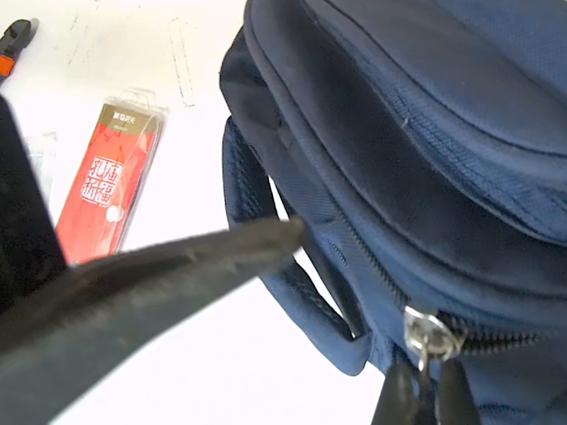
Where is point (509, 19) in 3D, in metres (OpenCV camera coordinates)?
(0.061, -0.049, 0.108)

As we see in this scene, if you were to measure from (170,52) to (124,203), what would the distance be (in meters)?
0.127

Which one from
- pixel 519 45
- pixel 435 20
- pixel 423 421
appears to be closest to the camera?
pixel 423 421

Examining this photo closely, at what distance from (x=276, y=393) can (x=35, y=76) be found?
1.315 feet

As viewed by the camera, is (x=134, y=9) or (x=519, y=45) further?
(x=134, y=9)

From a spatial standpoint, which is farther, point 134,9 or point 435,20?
point 134,9

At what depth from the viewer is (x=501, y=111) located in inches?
3.85

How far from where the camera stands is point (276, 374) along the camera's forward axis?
334 millimetres

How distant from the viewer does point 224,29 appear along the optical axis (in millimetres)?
402

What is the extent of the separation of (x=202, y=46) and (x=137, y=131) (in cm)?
8.8

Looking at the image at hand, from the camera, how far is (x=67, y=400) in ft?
0.392

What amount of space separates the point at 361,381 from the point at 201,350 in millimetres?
127

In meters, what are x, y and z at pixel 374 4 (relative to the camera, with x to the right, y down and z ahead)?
(0.029, -0.063, 0.139)

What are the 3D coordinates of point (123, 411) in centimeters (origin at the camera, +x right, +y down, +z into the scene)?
(-10.6, 13.1, 40.4)

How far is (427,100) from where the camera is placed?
0.113 metres

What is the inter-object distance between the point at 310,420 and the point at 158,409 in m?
0.123

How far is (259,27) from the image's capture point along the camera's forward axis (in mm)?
189

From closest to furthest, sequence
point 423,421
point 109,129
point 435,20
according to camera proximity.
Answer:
point 423,421 < point 435,20 < point 109,129

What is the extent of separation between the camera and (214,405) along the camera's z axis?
359 mm

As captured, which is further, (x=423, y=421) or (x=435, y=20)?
(x=435, y=20)

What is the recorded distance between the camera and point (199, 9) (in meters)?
0.423

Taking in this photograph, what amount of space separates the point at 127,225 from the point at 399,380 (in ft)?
1.213

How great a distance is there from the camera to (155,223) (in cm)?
41.4
